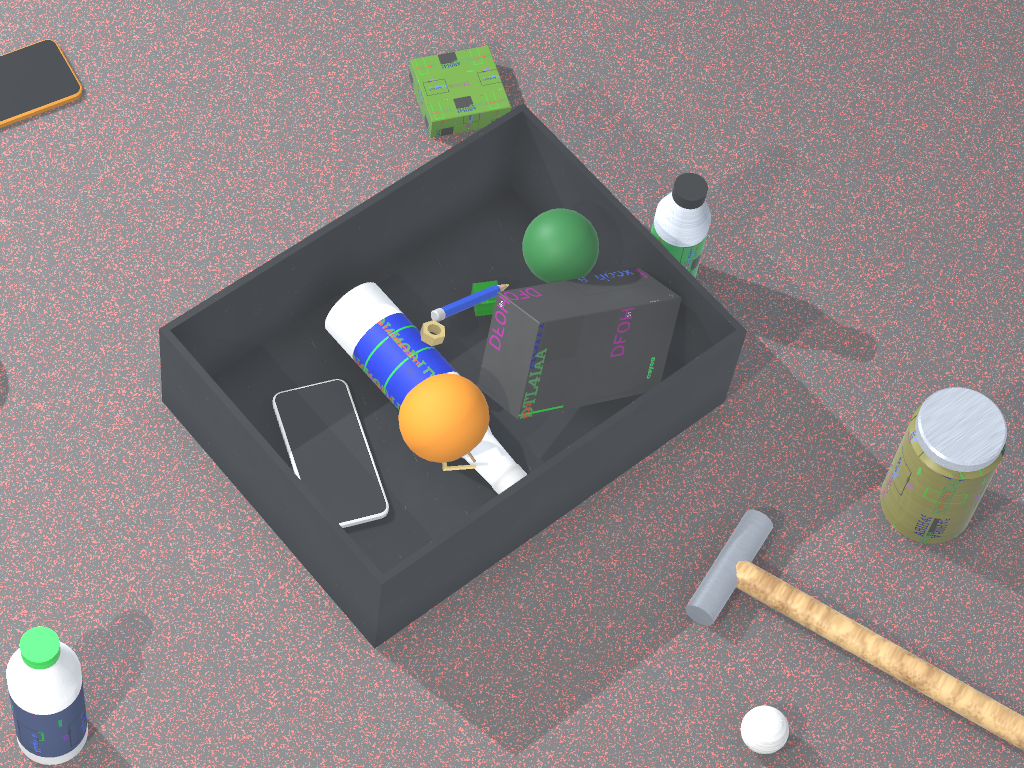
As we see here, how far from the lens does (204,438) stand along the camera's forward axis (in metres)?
2.27

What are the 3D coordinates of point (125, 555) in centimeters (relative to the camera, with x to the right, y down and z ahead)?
(-32.7, 14.5, 222.6)

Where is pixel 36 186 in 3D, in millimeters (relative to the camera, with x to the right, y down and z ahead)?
(-435, -181, 2409)

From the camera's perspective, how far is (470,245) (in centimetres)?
241.6

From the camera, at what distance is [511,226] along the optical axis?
2.43 metres

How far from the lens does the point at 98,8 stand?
8.269 feet

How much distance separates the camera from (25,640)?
1996 millimetres

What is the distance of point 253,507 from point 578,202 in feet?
1.32

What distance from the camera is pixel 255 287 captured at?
2.25 metres

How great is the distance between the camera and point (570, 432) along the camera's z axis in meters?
2.32

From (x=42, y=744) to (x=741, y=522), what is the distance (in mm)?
623

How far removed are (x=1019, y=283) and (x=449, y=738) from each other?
0.71 meters

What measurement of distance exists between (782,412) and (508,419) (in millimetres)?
248

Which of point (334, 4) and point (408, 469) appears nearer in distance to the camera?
point (408, 469)

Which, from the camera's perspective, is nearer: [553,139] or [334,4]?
[553,139]

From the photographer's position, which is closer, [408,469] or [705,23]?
[408,469]

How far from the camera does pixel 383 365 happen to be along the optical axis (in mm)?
2284

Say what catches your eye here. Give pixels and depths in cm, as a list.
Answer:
- jar (943,465): 219.2 cm
- pencil (467,302): 232.9 cm
